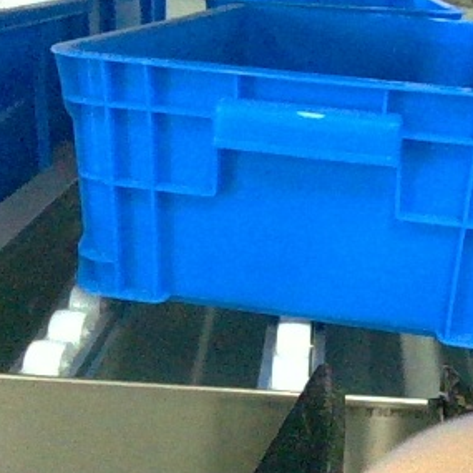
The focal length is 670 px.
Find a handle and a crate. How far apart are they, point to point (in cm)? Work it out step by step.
Handle: at (259, 126), depth ≈ 36.4 cm
Crate: at (367, 180), depth ≈ 38.5 cm
Gap across the image ≈ 6.6 cm
Depth gap = 38.5 − 36.4 = 2.1 cm
Distance = √(gap across the image² + depth gap²) = √(6.6² + 2.1²) = 6.9 cm
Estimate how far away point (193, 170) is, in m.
0.399
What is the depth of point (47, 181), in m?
0.595
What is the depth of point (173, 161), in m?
0.398
